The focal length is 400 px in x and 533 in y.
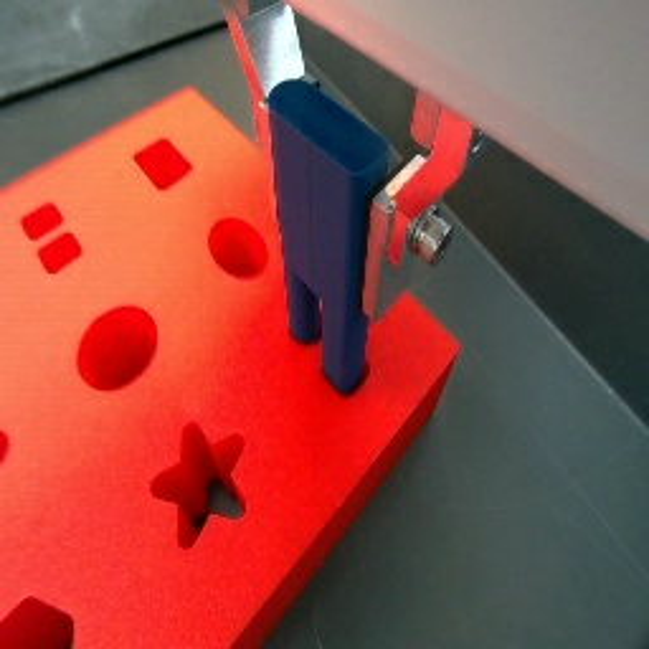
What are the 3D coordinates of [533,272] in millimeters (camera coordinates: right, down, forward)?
(141, -25, 257)

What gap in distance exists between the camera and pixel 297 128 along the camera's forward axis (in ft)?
0.39

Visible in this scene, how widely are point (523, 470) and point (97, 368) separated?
22.2cm

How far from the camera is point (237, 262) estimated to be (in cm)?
23.3

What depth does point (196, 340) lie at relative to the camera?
18.3cm

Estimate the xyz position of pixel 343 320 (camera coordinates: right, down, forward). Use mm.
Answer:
(10, -1, 147)

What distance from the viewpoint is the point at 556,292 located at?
248 mm

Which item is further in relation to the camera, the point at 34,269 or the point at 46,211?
the point at 46,211

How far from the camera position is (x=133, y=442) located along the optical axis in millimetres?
160

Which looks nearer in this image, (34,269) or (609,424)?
(34,269)

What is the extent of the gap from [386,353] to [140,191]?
15.8cm

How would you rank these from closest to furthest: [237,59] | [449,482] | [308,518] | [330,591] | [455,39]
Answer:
1. [455,39]
2. [308,518]
3. [330,591]
4. [449,482]
5. [237,59]

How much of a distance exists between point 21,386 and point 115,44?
0.32m

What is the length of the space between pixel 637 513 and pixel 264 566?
19.2 cm

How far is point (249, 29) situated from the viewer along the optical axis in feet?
0.40

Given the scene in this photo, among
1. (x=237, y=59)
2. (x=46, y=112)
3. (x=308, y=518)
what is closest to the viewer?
(x=308, y=518)

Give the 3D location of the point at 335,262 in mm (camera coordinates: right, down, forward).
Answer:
(6, -16, 133)

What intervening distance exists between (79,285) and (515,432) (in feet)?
0.78

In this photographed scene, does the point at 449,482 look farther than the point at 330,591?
Yes

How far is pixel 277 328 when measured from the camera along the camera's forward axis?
0.19 m

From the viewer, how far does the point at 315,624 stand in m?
0.18

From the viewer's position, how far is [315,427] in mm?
165

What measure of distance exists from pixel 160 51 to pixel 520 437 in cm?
41.6
